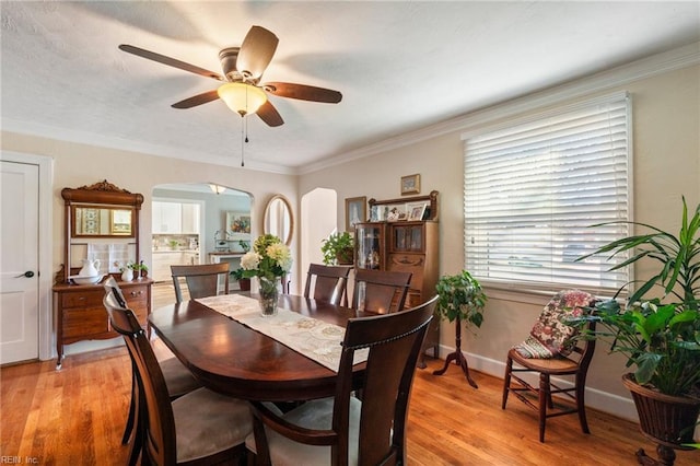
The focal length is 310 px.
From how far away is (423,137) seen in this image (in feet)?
11.6

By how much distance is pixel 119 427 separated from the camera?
7.09ft

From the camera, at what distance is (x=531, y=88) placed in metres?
2.54

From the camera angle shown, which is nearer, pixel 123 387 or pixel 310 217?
pixel 123 387

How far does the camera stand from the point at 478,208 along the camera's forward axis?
3.08 metres

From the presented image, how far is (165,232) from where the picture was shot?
331 inches

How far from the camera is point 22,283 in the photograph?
3.23 meters

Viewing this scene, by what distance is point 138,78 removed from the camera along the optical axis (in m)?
2.31

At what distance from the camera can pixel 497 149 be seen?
2.93 metres

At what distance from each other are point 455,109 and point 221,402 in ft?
9.78

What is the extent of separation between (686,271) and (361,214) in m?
3.13

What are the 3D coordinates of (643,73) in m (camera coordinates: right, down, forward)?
(2.06, -1.11, 2.18)

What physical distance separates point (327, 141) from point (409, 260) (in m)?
1.83

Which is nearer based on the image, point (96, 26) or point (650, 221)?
point (96, 26)

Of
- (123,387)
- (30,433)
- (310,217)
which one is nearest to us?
(30,433)

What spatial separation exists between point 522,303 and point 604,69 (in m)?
1.92

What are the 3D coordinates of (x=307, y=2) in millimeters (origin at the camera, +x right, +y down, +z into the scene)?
(-216, -1179, 1592)

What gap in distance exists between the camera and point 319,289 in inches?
113

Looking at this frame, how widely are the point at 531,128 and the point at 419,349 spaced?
2381 millimetres

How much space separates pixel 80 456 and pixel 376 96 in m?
3.22

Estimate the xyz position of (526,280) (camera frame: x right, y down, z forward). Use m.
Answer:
(1.57, 0.42, 2.76)

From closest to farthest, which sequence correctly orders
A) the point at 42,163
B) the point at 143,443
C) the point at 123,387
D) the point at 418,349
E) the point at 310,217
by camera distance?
the point at 418,349
the point at 143,443
the point at 123,387
the point at 42,163
the point at 310,217
